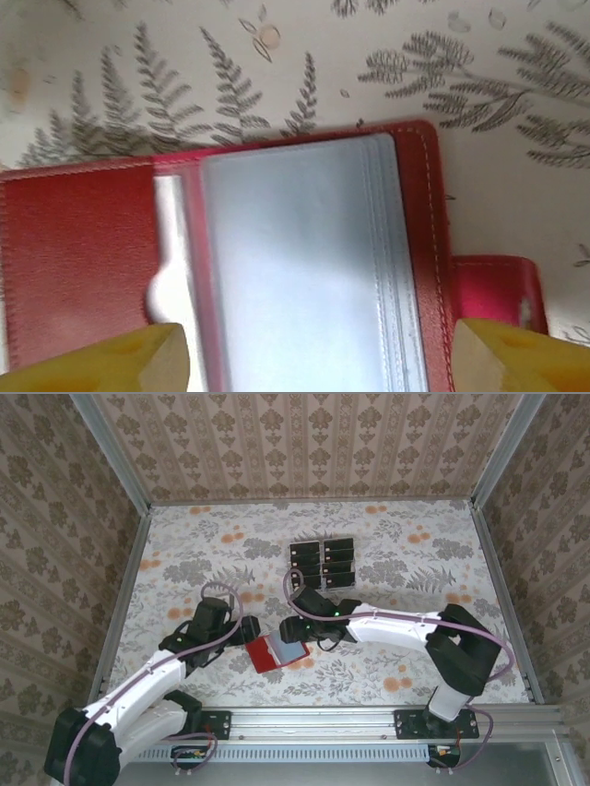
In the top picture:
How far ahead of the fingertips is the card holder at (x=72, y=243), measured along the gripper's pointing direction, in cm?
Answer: Approximately 7 centimeters.
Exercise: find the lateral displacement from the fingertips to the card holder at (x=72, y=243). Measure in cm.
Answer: 9 centimeters left.
